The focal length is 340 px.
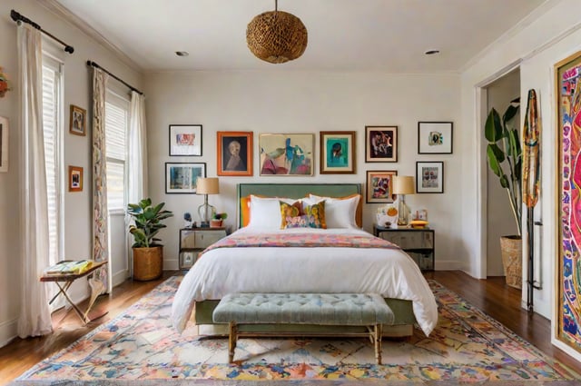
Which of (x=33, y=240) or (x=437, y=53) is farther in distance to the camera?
(x=437, y=53)

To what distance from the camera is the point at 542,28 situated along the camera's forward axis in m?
3.29

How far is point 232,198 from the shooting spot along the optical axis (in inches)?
202

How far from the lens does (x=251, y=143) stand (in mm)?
5098

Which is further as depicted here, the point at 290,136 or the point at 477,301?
the point at 290,136

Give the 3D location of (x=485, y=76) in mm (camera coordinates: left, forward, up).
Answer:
(-2489, 4363, 1485)

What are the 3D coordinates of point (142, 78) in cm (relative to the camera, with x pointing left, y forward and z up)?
(222, 510, 171)

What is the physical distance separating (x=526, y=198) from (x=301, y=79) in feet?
10.7

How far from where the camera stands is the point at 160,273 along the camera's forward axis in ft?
15.3

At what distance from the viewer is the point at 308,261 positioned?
2.68 m

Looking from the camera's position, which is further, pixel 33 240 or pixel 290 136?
pixel 290 136

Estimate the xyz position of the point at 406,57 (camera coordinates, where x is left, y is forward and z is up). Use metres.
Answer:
(-1.53, 4.52, 1.79)

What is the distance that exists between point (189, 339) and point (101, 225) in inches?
74.0

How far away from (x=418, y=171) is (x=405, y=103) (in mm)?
1039

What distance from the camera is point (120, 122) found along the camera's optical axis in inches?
179

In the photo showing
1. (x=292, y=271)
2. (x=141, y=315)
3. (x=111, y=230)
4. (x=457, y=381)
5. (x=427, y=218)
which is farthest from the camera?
(x=427, y=218)

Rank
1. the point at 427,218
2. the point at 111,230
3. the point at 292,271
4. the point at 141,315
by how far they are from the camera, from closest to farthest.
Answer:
the point at 292,271 < the point at 141,315 < the point at 111,230 < the point at 427,218

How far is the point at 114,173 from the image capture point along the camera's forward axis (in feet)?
14.5

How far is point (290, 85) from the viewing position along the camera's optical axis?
5090 millimetres

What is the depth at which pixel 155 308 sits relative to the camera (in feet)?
11.3

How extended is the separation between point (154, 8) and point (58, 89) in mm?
1220

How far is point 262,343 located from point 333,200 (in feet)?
8.15

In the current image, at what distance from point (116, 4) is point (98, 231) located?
2305mm
